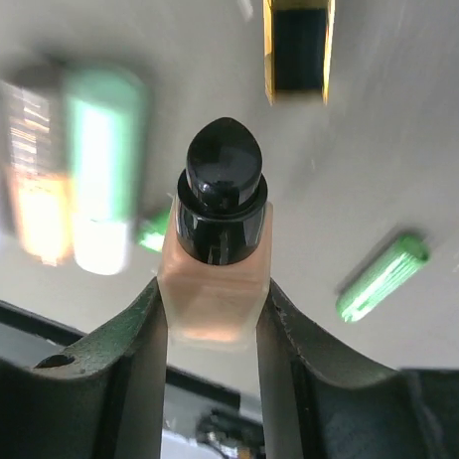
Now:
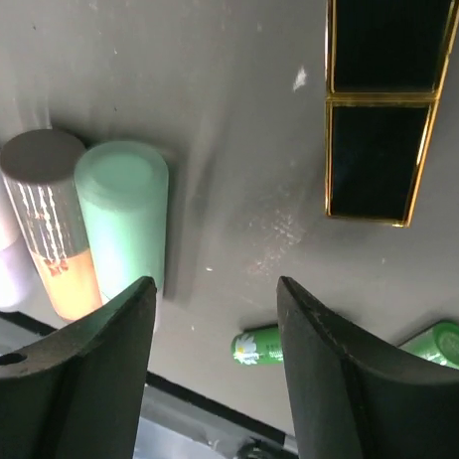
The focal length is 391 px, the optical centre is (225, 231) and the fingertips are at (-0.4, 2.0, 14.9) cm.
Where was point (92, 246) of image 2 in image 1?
[77, 165]
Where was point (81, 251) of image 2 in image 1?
[64, 177]
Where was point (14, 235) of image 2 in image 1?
out of view
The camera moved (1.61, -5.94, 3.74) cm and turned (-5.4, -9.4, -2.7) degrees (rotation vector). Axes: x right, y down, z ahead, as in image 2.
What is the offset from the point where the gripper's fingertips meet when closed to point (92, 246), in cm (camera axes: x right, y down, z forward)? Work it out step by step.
In image 1: (77, 165)
Lens distortion: small
Corrected for the turn = (77, 165) rotated by (5.4, 9.4, 2.7) degrees = (148, 125)
Shift in y = 125 - 246 = -121 px
Pixels from centre = 125 - 231 = -106 px
Depth = (focal length · move down - pixels from centre · move ahead) / shift = (391 · (-5.94) - (-106) · 3.74) / (-121) = (-2322.54 - (-396.44)) / (-121) = -1926.1 / (-121) = 15.9 cm
Right of the camera = (x - centre x) · depth / focal length = (92 - 225) · 15.9 / 391 = -5.4 cm
Down from the camera = (y - centre y) · depth / focal length = (246 - 231) · 15.9 / 391 = 0.6 cm
From the fingertips = (right, down, depth) - fingertips = (-5.4, 0.6, 15.9) - (-0.4, 2.0, 14.9) = (-5.0, -1.4, 1.0) cm
Between the fingers? no
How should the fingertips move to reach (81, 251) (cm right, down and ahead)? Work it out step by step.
In image 1: (64, 177)
Lens distortion: small
Corrected for the turn = (64, 177) rotated by (5.4, 9.4, 2.7) degrees = (136, 137)
Shift in y = 137 - 251 = -114 px
Pixels from centre = 137 - 231 = -94 px
Depth = (focal length · move down - pixels from centre · move ahead) / shift = (391 · (-5.94) - (-94) · 3.74) / (-114) = (-2322.54 - (-351.56)) / (-114) = -1970.98 / (-114) = 17.3 cm
Right of the camera = (x - centre x) · depth / focal length = (81 - 225) · 17.3 / 391 = -6.4 cm
Down from the camera = (y - centre y) · depth / focal length = (251 - 231) · 17.3 / 391 = 0.9 cm
From the fingertips = (right, down, depth) - fingertips = (-6.4, 0.9, 17.3) - (-0.4, 2.0, 14.9) = (-6.0, -1.1, 2.4) cm
Between the fingers? no
